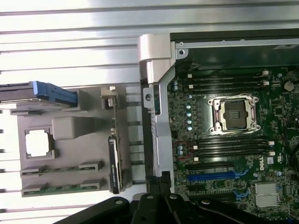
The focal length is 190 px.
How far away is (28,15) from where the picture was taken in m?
0.382

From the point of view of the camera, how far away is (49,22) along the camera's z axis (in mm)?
383

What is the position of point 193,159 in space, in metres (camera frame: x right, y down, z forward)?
(0.084, 0.092, 0.358)

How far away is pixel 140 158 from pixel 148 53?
0.760 ft

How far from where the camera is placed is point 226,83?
36.5cm

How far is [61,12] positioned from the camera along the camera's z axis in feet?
1.261

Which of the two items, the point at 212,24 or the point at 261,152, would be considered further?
the point at 212,24

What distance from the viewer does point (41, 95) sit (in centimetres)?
22.4

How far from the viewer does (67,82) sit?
0.379 metres

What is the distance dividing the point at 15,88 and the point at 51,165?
19.8cm

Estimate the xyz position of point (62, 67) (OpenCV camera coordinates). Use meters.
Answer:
(-0.180, -0.091, 0.380)

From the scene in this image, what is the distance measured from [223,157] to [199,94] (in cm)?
13.2

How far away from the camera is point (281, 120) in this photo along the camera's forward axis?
0.367 m

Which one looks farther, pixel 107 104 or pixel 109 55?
pixel 109 55

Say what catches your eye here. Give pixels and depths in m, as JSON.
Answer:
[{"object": "processor socket", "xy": [234, 114], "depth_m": 0.363}]

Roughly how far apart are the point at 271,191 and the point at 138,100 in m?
0.315

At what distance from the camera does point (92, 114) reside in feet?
1.213
